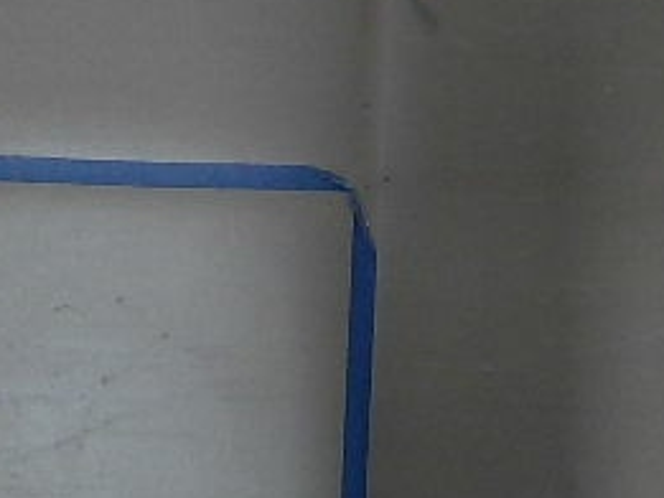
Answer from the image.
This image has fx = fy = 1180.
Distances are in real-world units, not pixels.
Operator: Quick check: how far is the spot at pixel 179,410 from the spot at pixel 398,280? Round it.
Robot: ~10 cm
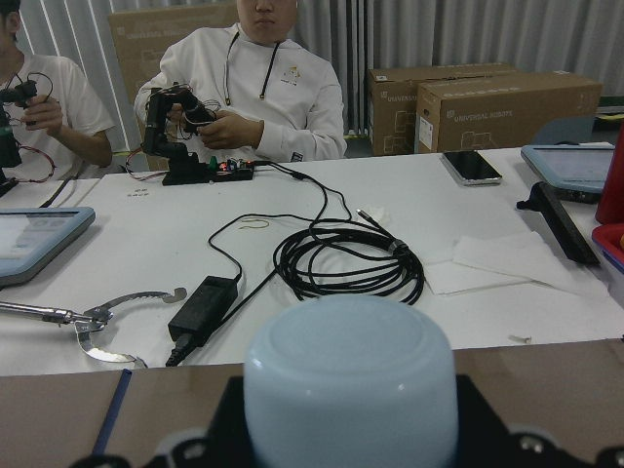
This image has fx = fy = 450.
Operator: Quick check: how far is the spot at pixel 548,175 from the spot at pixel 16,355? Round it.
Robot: ~89 cm
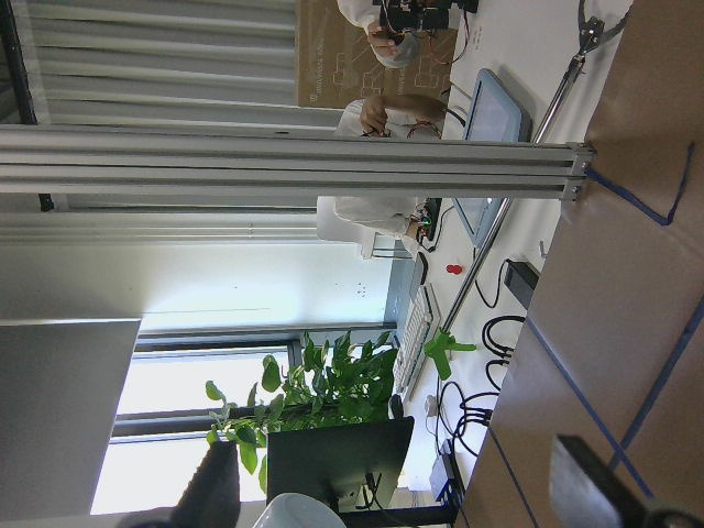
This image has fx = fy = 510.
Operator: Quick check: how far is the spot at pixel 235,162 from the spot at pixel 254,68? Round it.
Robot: ~293 cm
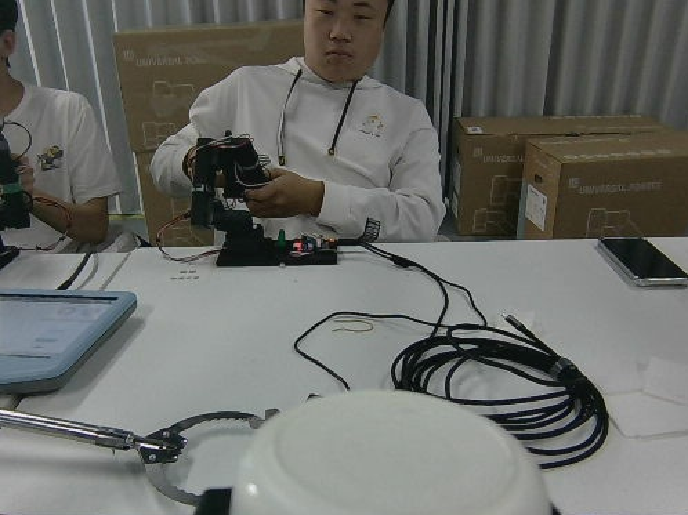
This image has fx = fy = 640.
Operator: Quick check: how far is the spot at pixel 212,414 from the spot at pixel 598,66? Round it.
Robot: ~300 cm
